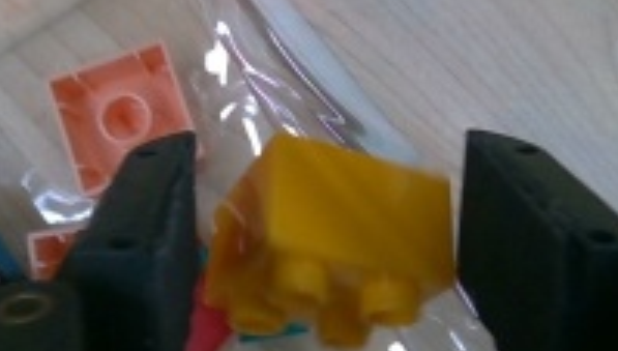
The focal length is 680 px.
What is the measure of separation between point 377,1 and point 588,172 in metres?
0.077

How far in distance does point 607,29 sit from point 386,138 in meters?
0.073

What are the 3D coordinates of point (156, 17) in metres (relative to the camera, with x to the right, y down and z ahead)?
(-0.043, -0.045, 0.188)

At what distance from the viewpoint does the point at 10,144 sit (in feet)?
0.595

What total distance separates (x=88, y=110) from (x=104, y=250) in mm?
97

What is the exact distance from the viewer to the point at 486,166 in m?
0.096

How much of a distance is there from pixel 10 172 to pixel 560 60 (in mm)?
158

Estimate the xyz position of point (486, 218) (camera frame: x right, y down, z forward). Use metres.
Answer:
(0.025, 0.006, 0.097)

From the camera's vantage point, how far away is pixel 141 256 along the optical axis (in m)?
0.073

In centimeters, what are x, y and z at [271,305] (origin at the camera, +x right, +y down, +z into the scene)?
(-0.6, 2.0, 10.4)

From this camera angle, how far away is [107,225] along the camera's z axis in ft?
0.258

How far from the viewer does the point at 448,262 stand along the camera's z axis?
0.361 ft

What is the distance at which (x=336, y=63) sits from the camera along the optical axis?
0.189m

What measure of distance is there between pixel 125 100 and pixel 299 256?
8.4 centimetres

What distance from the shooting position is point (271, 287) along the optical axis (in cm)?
9.9

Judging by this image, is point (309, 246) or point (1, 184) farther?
point (1, 184)

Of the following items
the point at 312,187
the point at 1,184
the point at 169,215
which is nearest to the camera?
the point at 169,215

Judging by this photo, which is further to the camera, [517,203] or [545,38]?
[545,38]

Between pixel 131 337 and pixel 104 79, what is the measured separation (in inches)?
4.00

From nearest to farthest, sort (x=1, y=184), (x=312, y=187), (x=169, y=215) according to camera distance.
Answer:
(x=169, y=215)
(x=312, y=187)
(x=1, y=184)

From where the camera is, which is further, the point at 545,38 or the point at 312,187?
the point at 545,38

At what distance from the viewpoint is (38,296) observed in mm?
69

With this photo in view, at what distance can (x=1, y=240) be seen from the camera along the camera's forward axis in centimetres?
17.7
